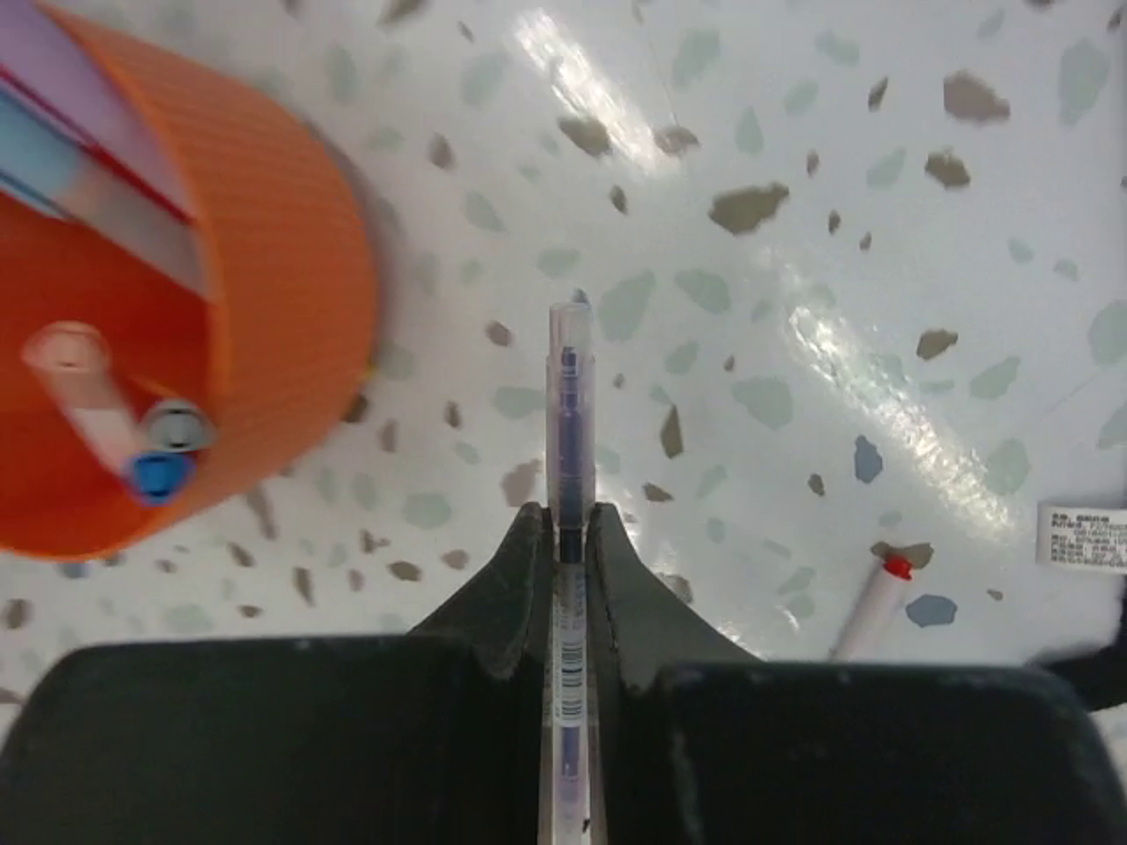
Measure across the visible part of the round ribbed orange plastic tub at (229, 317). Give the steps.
Real size: about 12.4 cm
Edges: (190, 60), (190, 514)
Size in pixels = 514 - 60 = 454 px
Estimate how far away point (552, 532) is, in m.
0.124
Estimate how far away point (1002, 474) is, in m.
0.220
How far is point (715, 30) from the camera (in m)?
0.216
